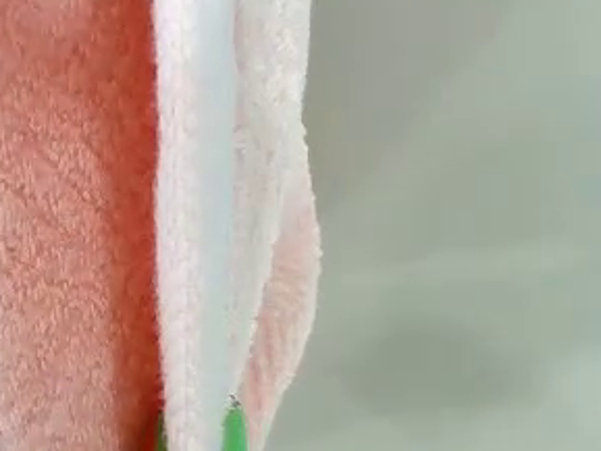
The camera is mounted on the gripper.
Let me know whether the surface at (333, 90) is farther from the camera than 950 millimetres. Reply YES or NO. NO
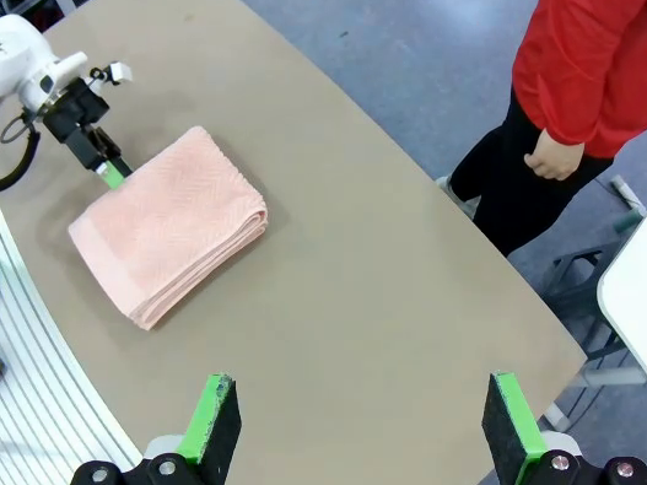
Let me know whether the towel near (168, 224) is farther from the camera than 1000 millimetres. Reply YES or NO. NO
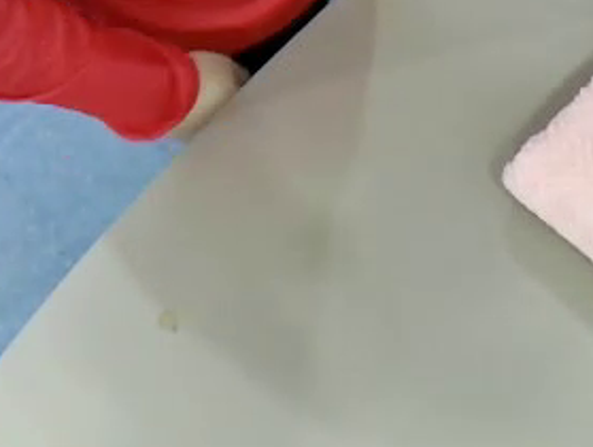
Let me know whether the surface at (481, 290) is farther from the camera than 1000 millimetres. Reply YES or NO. NO
